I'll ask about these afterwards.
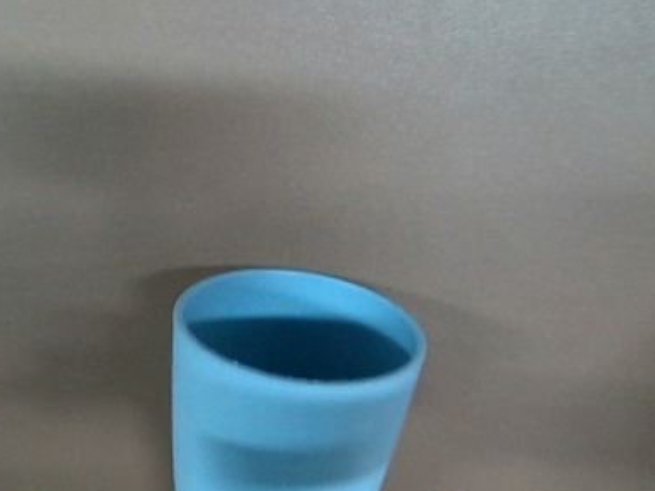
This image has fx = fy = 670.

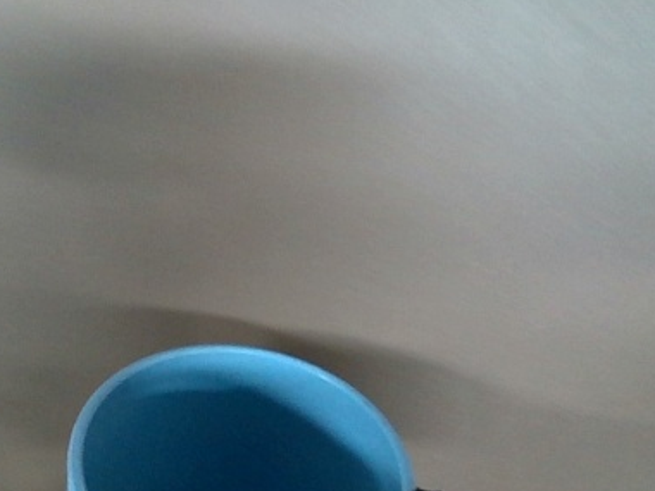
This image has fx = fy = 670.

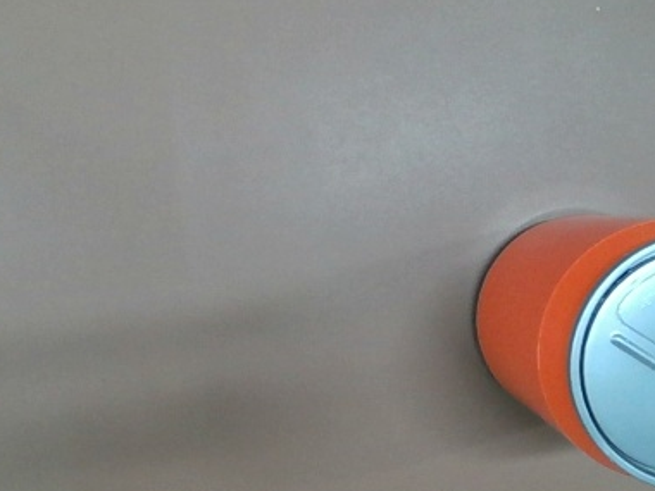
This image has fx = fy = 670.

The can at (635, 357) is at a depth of 42.4 centimetres.
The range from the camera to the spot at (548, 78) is 61.9 centimetres.
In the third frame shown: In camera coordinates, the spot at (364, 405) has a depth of 63.1 centimetres.
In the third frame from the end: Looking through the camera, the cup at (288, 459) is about 19.3 centimetres away.
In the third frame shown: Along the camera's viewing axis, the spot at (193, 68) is 61.0 centimetres out.
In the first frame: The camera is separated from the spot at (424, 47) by 22.4 centimetres.
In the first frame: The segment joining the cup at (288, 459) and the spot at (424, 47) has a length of 13.8 centimetres.
